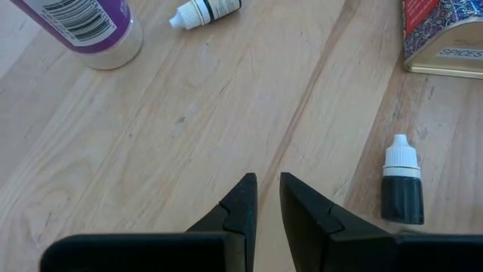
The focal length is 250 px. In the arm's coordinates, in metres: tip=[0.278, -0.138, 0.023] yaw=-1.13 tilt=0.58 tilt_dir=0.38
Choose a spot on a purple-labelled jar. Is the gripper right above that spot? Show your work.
Purple-labelled jar: pixel (83, 27)
Where the gripper would land: (258, 184)
Offset right in the image ≈ -0.093 m
Offset up in the image ≈ 0.078 m
Image right, in the arm's axes = (cos(yaw), sin(yaw)) = (cos(-1.13), sin(-1.13)) = (0.427, -0.904)
Image up, in the arm's axes = (-sin(yaw), cos(yaw)) = (0.904, 0.427)
Move = offset right × image right + offset up × image up = -0.093 × (0.427, -0.904) + 0.078 × (0.904, 0.427) = (0.031, 0.117) m
New position = tip + move = (0.278, -0.138) + (0.031, 0.117) = (0.309, -0.021) m
Distance to move = √(0.031² + 0.117²) = 0.121 m
Lined up (within 0.02 m)? 0.121 ≥ 0.02, so no
